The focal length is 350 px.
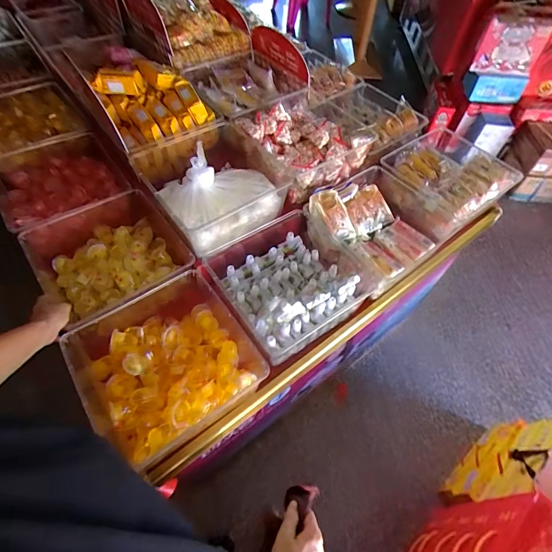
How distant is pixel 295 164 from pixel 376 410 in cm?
103.9

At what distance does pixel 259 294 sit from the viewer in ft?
2.791

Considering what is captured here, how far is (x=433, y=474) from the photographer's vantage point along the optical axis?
51.44 inches

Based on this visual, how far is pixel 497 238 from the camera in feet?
6.933

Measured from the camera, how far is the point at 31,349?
0.621m

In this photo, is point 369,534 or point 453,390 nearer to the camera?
point 369,534

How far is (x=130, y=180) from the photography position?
111.8cm

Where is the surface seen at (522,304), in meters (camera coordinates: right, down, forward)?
(1.289, 0.148, 1.820)

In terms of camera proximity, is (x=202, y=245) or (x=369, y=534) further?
(x=369, y=534)

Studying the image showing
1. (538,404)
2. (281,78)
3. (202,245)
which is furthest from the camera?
(538,404)

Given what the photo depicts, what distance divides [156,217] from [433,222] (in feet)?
2.670

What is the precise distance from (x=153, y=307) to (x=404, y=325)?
1229mm

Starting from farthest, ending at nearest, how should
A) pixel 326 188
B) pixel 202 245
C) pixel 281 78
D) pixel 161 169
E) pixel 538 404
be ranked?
pixel 538 404 → pixel 281 78 → pixel 161 169 → pixel 326 188 → pixel 202 245

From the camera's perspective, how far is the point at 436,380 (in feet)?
4.930

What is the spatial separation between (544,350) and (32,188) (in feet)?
7.390

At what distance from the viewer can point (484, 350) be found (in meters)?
1.603

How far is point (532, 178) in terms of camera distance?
7.714ft

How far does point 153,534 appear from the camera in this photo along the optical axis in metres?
0.294

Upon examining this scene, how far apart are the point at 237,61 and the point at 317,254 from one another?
3.653 feet

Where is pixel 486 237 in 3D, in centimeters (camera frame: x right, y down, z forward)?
(126.8, -22.9, 209.5)

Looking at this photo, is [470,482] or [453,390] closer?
[470,482]

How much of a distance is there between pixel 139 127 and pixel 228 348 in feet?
2.395

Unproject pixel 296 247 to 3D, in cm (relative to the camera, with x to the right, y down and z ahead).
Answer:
(5.5, -7.5, 92.5)
